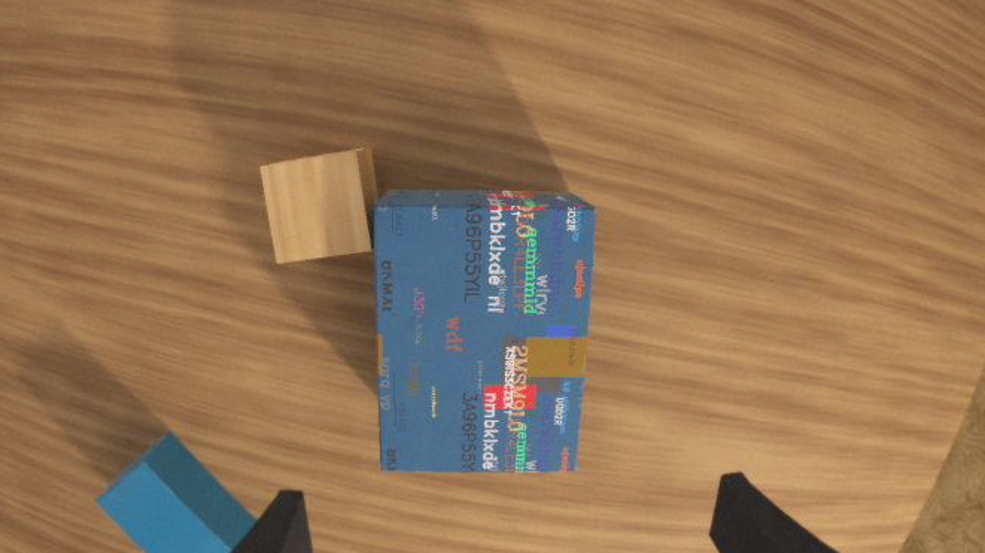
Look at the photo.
The fingertips would come level with the cube at pixel x=321, y=204 after a forward move of 0.103 m.
Aligning the TCP with the block at pixel x=176, y=512 requires a shift to the left.
As far as I can tell, the block at pixel x=176, y=512 is 0.226 m from the camera.
The separation between the fingertips and the box at pixel x=482, y=328 measures 0.091 m.
Per the wrist feed, pointing the jaws at the cube at pixel x=321, y=204 needs a move up.
The fingertips would come level with the spot at x=602, y=552 after a forward move of 0.136 m.
Depth-wise, along the approach, the spot at x=391, y=42 lies in front of the fingers by 0.136 m.
